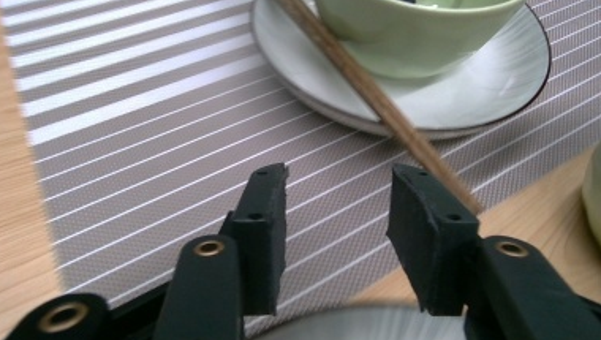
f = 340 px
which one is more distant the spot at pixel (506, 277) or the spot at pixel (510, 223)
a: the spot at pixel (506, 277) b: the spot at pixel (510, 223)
b
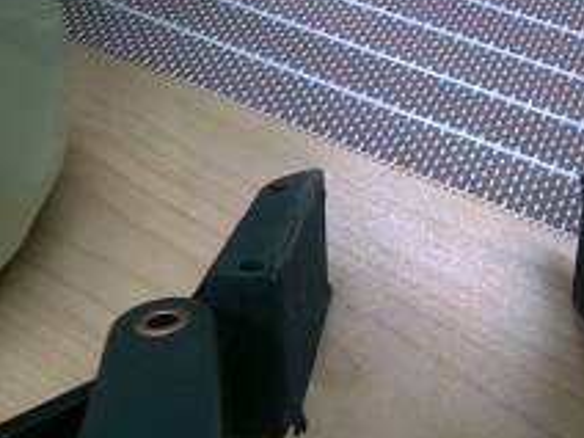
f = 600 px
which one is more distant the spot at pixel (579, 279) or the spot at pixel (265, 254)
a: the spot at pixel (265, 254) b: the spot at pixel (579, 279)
b
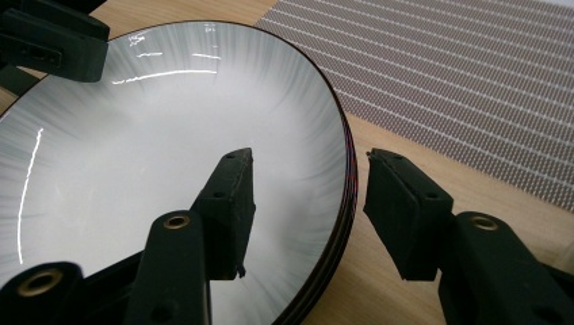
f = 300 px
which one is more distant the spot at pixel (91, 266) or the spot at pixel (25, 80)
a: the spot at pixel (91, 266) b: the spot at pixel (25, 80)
b
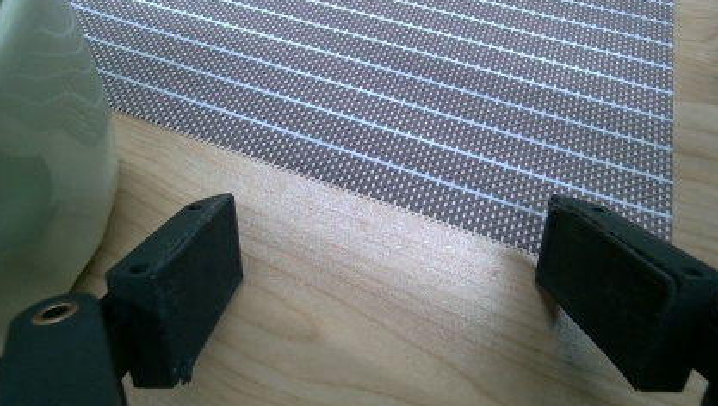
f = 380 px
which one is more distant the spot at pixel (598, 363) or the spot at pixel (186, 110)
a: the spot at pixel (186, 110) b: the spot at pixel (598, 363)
a
